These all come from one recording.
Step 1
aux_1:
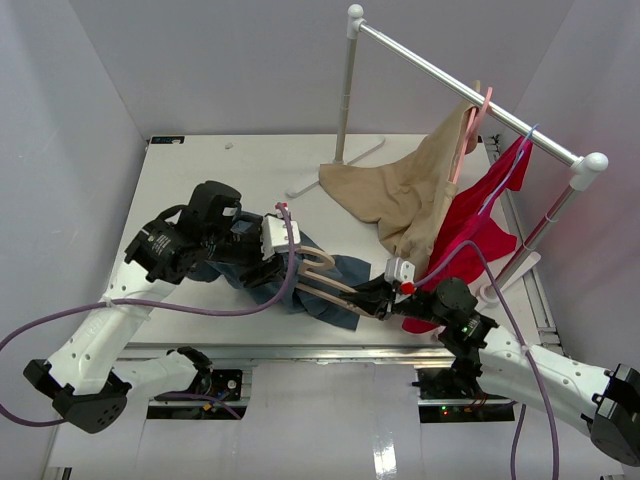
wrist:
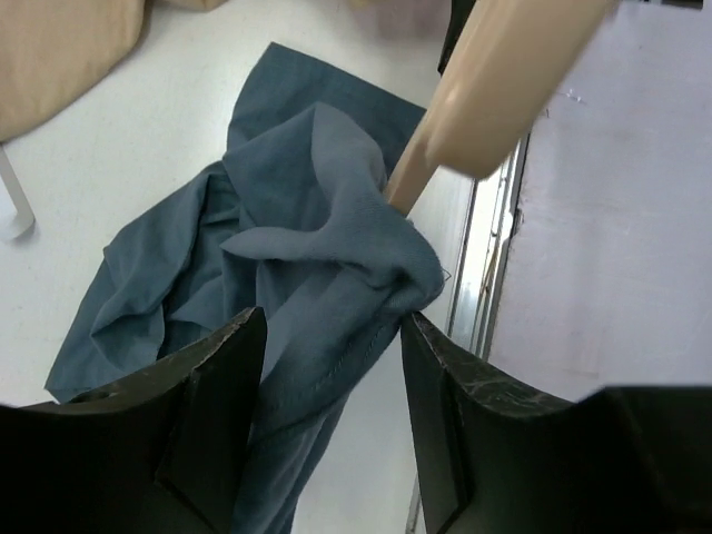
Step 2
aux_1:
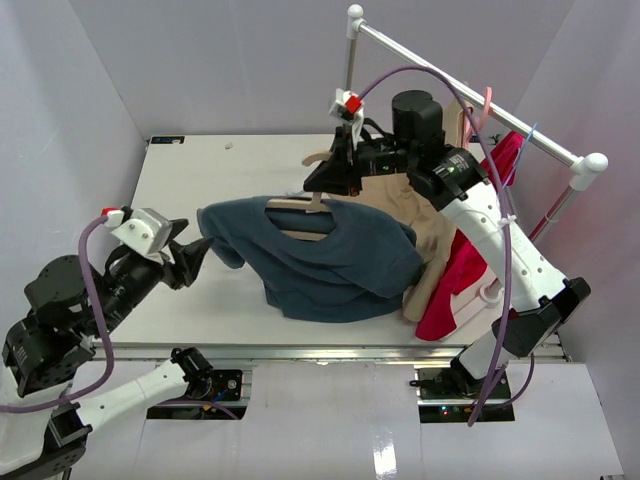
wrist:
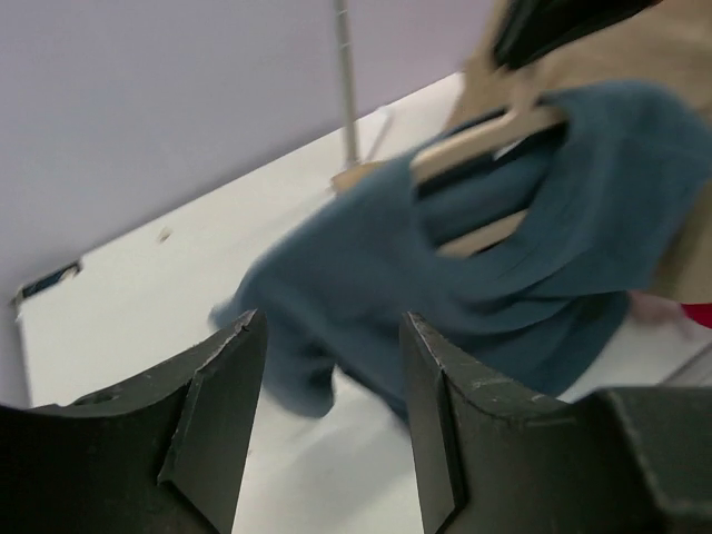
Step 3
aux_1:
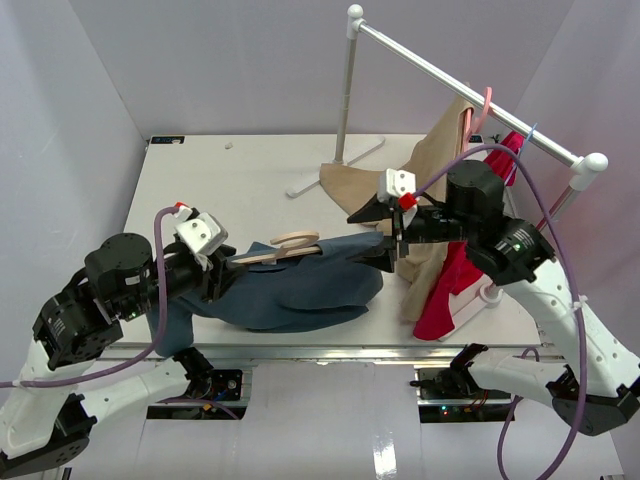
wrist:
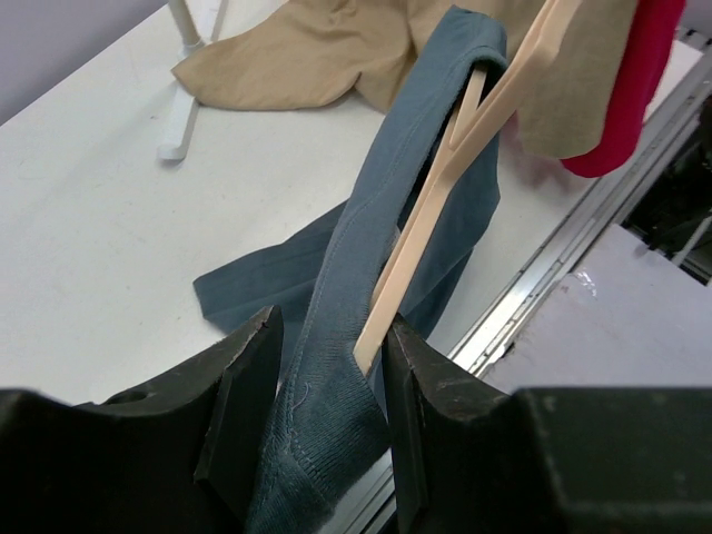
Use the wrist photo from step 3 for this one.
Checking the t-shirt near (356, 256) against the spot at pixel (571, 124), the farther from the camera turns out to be the spot at pixel (571, 124).
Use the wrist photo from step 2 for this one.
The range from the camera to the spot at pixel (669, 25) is 0.381 m.
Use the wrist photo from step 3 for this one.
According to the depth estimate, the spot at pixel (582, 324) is 0.495 m from the camera.
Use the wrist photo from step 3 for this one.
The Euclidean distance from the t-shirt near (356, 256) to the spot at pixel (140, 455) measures 0.100 m.
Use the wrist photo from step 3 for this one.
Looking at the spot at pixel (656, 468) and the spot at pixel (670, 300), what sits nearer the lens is the spot at pixel (656, 468).
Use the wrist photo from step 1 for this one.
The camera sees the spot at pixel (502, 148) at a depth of 0.094 m.
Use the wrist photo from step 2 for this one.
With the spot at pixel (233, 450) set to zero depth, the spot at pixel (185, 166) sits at 0.692 m.
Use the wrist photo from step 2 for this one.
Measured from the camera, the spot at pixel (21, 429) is 0.044 m away.
